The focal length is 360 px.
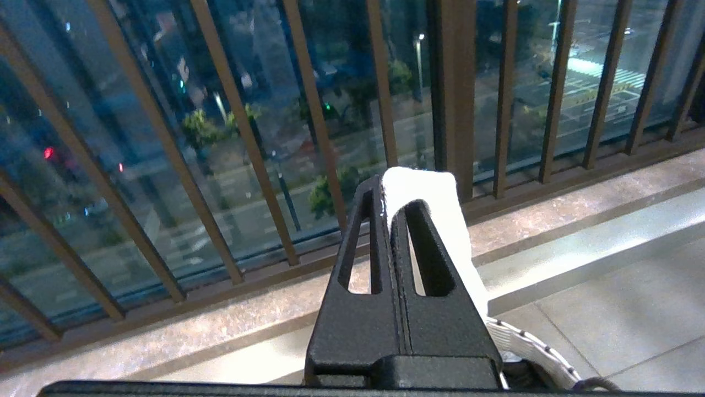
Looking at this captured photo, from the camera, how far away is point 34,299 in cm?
74.5

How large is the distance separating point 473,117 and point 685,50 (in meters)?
0.562

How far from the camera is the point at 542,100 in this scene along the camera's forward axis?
0.809 meters

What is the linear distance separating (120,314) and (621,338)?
46.79 inches

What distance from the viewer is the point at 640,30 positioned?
795 millimetres

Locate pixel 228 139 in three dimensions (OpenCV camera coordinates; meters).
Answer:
(-0.235, -0.118, 0.674)

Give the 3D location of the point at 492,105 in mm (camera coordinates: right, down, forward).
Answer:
(304, -213, 789)

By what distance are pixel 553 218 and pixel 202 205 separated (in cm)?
80.2

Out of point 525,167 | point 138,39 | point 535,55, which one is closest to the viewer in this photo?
point 138,39

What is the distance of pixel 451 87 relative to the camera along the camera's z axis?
70.6 cm

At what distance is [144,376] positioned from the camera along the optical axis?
0.740 metres

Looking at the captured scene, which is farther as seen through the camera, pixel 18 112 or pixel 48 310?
pixel 48 310

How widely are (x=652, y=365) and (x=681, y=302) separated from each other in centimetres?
22.6

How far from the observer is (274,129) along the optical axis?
68.7 cm

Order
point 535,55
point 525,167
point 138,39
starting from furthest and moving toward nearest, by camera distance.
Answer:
point 525,167
point 535,55
point 138,39

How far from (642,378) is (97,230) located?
1221mm

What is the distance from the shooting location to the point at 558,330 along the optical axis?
0.938 m

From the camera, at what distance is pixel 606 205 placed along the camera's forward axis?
34.55 inches

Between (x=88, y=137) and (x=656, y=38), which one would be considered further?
(x=656, y=38)

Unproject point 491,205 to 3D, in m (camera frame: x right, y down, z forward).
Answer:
(0.337, 0.008, 0.880)

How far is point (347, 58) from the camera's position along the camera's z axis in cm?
65.0

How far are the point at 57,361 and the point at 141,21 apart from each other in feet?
2.456

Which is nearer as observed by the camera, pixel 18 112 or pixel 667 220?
pixel 18 112
